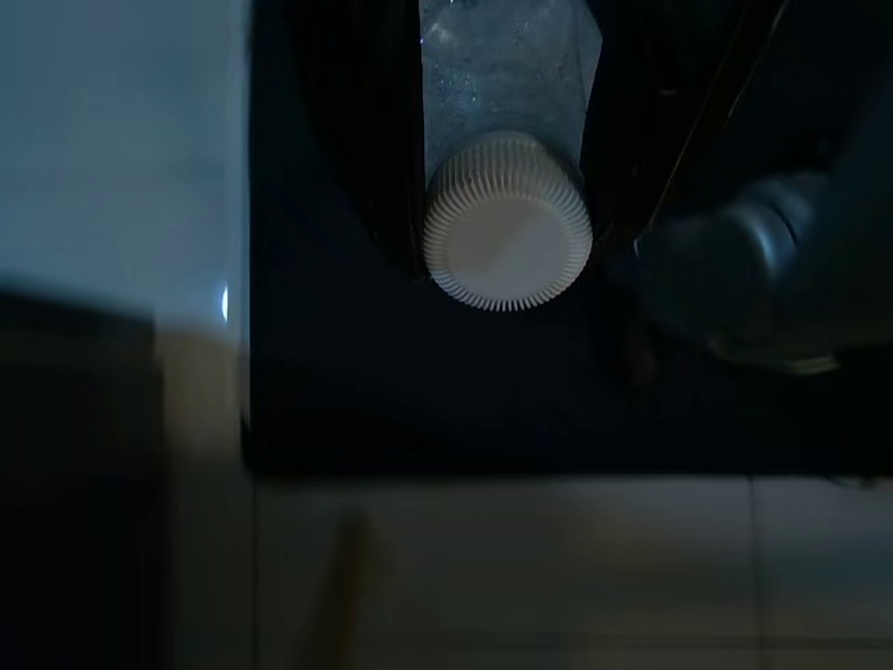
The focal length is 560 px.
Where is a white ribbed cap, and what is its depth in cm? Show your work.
Location: (508, 221)
Edges: (424, 220), (589, 220)
Apparent span = 589 − 424 = 165 px
True span ≈ 2.5 cm
Distance = focal length × true span ÷ apparent span = 560 × 2.5 ÷ 165 = 8.5 cm
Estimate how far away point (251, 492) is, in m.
0.590
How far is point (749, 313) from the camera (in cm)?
28.1
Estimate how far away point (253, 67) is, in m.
0.609
